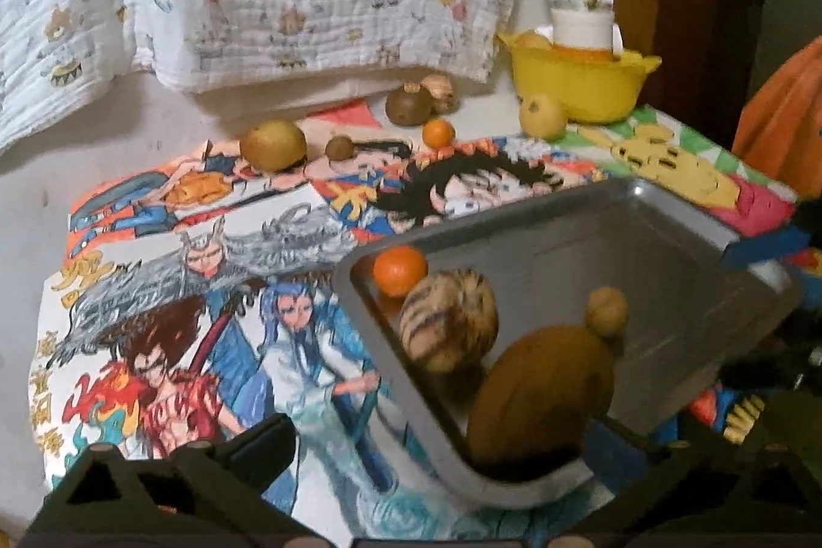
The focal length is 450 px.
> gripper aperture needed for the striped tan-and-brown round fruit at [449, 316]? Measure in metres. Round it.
Around 0.05 metres across.
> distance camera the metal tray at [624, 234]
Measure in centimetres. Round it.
Looks like 34 centimetres.
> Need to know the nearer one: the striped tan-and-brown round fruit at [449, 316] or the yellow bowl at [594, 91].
The striped tan-and-brown round fruit, by the look of it.
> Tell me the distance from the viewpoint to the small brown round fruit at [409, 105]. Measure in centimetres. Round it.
48 centimetres.
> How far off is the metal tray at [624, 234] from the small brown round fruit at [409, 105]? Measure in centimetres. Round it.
My estimate is 29 centimetres.
